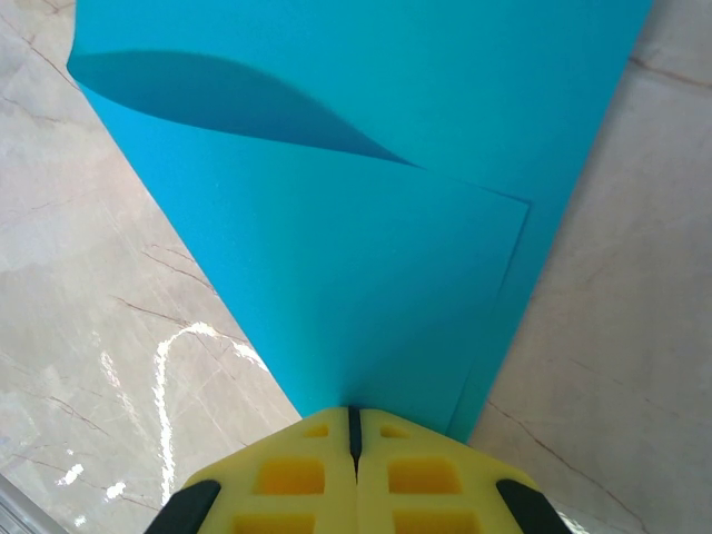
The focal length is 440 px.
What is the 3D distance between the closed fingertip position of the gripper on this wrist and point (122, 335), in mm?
77

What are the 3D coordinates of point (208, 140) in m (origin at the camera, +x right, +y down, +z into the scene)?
(-0.027, -0.024, 0.082)

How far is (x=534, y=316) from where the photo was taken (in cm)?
6.8

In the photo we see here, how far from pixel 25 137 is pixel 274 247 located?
8.6cm

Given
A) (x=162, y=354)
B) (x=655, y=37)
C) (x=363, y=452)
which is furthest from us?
(x=162, y=354)

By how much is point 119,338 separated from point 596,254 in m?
0.124

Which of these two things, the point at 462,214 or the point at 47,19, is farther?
the point at 47,19

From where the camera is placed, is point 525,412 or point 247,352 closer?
point 525,412

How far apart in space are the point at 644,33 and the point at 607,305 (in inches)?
1.38

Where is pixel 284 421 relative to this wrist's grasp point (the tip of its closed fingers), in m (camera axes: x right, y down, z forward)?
(-0.018, 0.002, 0.012)

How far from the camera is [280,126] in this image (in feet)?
0.243

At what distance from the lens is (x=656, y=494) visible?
0.225 ft

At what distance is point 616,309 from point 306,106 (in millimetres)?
56

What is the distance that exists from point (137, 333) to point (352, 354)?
0.071 meters

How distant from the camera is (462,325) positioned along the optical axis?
72 mm

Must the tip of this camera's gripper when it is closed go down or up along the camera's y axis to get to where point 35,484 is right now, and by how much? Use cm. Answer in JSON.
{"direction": "down", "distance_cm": 6.9}

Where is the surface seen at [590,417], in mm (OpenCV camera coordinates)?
(38, 24, 69)

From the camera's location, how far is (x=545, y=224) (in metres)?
0.062

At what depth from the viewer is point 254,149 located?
7.8 centimetres

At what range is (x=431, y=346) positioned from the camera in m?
0.076

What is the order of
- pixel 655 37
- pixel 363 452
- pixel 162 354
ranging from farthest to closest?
pixel 162 354
pixel 363 452
pixel 655 37

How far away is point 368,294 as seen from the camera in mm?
77

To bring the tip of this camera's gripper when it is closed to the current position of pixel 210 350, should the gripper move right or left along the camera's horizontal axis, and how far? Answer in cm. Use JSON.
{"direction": "left", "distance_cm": 3.7}

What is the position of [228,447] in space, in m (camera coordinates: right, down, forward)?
(-0.034, 0.050, 0.120)

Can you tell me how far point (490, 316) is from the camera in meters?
0.070

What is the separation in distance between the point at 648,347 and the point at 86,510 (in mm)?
223

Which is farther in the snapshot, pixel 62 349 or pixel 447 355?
pixel 62 349
